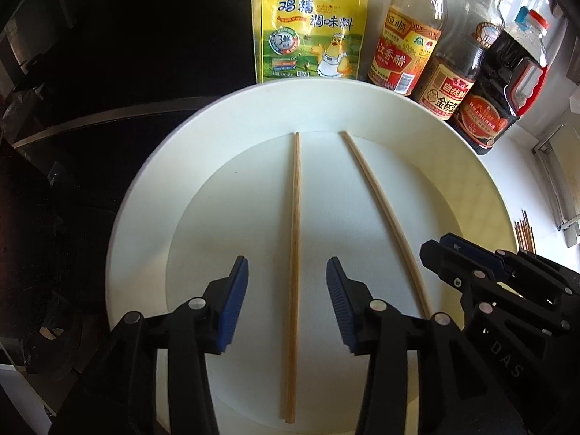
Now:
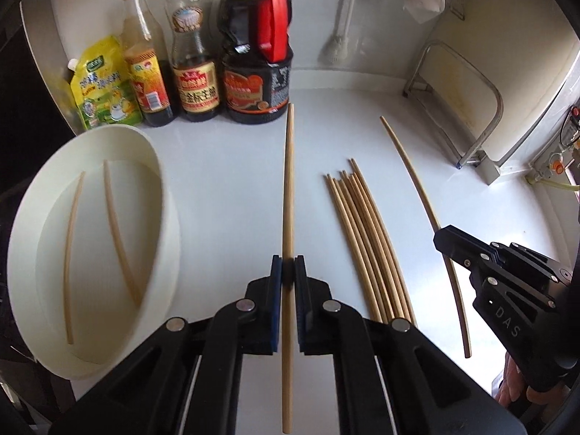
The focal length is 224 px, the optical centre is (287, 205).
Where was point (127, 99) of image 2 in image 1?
[348, 58]
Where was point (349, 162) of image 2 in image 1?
[523, 213]
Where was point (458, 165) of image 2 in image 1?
[559, 228]
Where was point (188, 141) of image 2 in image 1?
hidden
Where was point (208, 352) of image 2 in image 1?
on the gripper
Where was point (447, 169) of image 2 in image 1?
[552, 228]
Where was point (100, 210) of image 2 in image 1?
[364, 213]
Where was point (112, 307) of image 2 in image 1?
hidden
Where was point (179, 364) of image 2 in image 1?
on the gripper
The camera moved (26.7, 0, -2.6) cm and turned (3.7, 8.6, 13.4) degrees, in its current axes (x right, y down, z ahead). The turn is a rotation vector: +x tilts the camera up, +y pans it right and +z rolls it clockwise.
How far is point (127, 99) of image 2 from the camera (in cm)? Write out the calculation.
In image 1: (348, 58)
Lens distortion: too large to triangulate
Depth by eye ≈ 27.3 cm
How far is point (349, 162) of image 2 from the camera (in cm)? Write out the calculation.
In image 1: (523, 213)
Lens distortion: too large to triangulate
Depth by eye ≈ 29.8 cm
